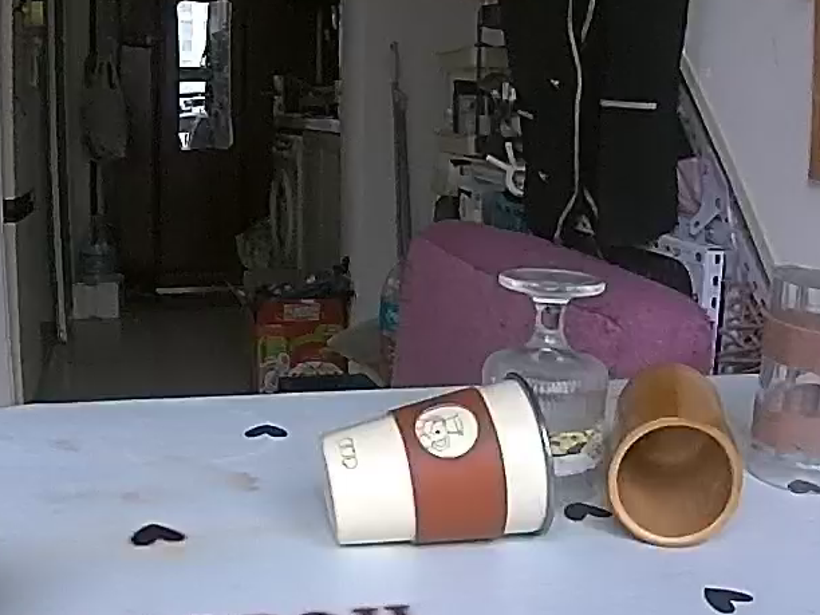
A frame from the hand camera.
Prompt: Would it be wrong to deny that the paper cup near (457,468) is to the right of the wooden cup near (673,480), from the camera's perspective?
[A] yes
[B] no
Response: [B]

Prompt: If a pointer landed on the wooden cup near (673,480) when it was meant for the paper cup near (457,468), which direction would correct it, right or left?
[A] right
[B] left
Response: [B]

